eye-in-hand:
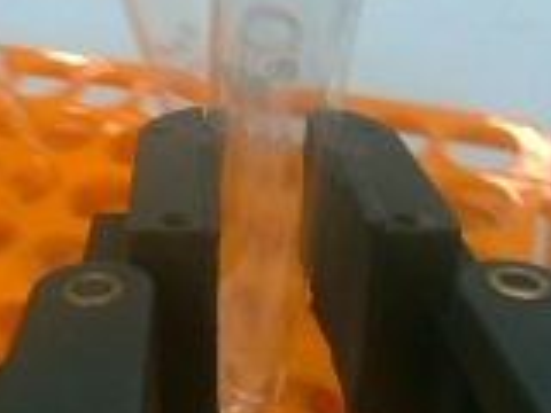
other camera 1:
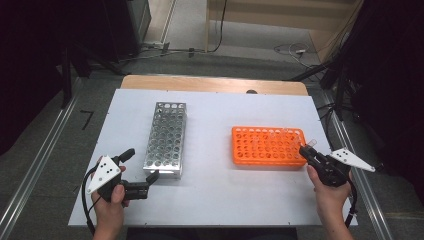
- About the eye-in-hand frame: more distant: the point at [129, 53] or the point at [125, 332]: The point at [129, 53]
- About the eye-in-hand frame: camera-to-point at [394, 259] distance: 8.1 centimetres
